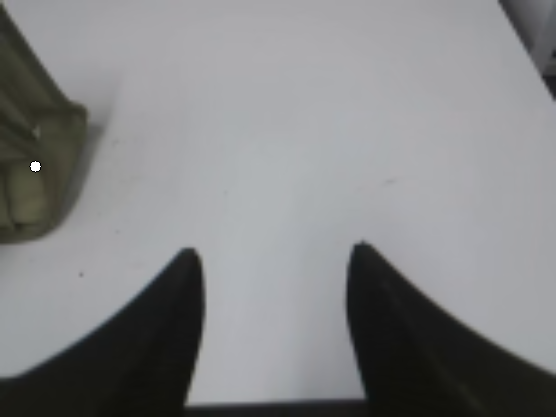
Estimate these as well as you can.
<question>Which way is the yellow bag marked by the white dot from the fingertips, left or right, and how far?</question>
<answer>Probably 0.212 meters to the left.</answer>
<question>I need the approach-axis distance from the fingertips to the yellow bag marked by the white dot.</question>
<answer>0.269 meters ahead.</answer>
